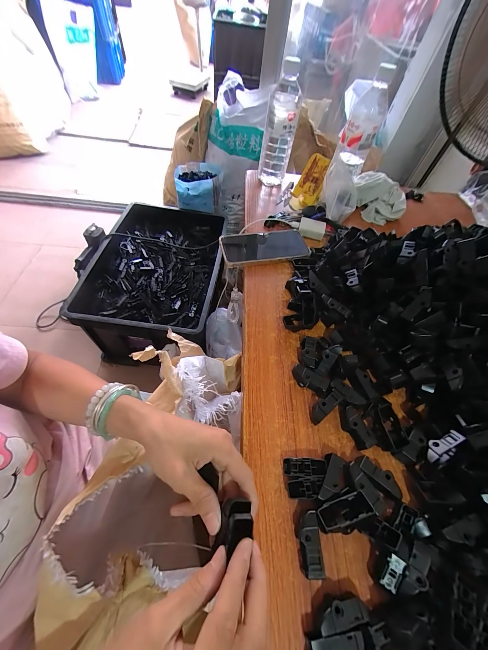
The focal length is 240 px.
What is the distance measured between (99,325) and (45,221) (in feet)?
4.057

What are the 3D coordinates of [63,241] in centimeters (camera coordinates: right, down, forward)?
(-107.3, -48.8, 144.8)

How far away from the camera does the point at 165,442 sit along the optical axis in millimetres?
203

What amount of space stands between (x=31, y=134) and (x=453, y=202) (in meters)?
2.562

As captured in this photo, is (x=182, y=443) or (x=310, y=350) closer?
(x=182, y=443)

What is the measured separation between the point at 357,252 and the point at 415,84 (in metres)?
1.408

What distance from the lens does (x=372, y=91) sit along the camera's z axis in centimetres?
45.4

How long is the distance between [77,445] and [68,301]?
547 mm

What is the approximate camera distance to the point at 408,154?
1320mm

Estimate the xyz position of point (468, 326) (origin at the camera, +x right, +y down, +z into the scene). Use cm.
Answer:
(29.1, 0.4, 31.8)

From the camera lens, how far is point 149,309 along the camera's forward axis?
77.5 centimetres

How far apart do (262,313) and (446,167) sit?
1382mm

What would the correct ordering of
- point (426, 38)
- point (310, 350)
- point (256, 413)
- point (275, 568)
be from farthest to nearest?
point (426, 38) → point (310, 350) → point (256, 413) → point (275, 568)

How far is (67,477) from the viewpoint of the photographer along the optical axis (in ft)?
0.969

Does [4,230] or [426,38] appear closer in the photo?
[426,38]

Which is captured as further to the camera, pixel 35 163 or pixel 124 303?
pixel 35 163

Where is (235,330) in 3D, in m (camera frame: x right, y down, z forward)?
(-0.030, 0.024, 0.863)

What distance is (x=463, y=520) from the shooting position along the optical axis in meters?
0.232

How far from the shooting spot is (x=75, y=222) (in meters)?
1.448

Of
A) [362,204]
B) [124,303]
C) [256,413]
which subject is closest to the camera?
[256,413]

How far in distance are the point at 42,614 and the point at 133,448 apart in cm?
14.4

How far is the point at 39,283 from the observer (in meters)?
1.128

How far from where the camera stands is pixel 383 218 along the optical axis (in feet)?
1.841
